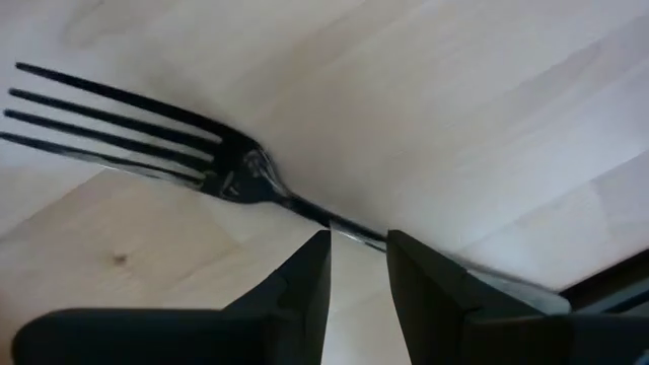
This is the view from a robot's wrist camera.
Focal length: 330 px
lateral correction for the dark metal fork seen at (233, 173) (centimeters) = 4.1 left
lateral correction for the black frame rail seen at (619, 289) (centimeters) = 11.4 right
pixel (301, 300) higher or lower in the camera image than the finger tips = lower
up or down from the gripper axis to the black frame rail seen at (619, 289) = down
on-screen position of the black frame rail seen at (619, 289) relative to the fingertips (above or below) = below
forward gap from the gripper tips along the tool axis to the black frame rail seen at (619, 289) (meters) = 0.019
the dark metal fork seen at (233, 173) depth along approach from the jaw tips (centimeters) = 0.8
